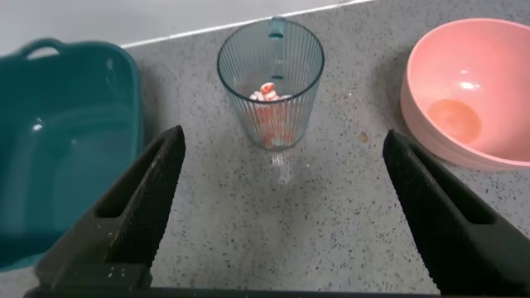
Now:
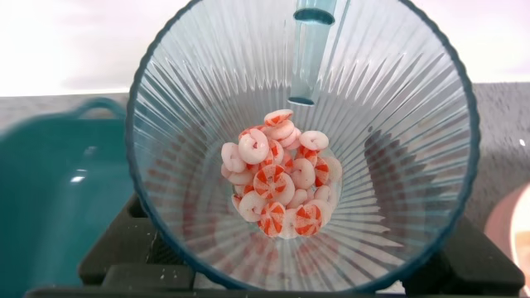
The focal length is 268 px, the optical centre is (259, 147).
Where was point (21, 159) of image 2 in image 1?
out of view
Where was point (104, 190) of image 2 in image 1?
[60, 136]
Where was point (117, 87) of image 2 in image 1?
hidden
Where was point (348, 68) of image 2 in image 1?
out of view
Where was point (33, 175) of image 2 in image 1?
out of view
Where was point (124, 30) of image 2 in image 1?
out of view
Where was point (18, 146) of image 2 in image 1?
out of view
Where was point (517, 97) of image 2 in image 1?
out of view
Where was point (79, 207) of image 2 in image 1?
[37, 154]
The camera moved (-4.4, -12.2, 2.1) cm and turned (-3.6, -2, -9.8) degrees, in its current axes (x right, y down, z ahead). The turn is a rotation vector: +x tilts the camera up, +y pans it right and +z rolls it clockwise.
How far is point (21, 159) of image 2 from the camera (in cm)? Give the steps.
Same point in image 1: out of view, so can't triangulate
Depth ≈ 25.6 cm
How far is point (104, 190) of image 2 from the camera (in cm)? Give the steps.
Same point in image 1: (60, 136)
Lens distortion: small
Corrected for the turn = (60, 136) rotated by (3.6, 2, 9.8) degrees = (79, 87)
Parallax in y = 87 - 190 = -103 px
Pixels from centre = 87 - 147 = -60 px
Depth = (focal length * move down - pixels from centre * move ahead) / parallax = (268 * (-12.2) - (-60) * 2.1) / (-103) = (-3269.6 - (-126)) / (-103) = -3143.6 / (-103) = 30.5 cm
